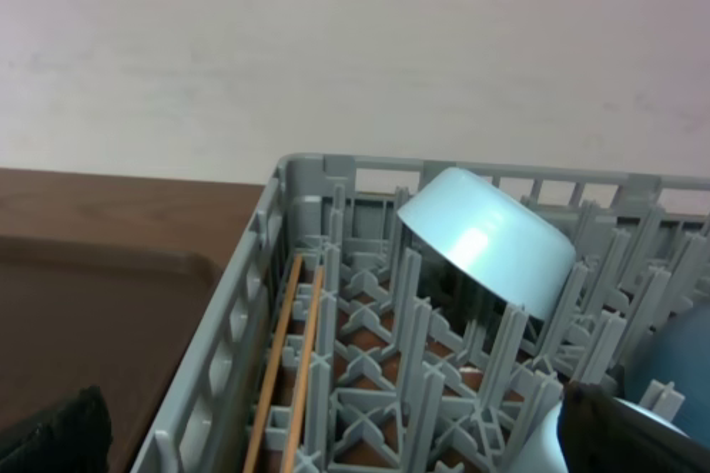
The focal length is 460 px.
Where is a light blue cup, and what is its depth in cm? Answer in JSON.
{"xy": [509, 250], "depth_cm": 25.7}
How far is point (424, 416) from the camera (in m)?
0.234
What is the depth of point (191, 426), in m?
0.191
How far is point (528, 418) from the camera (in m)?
0.234
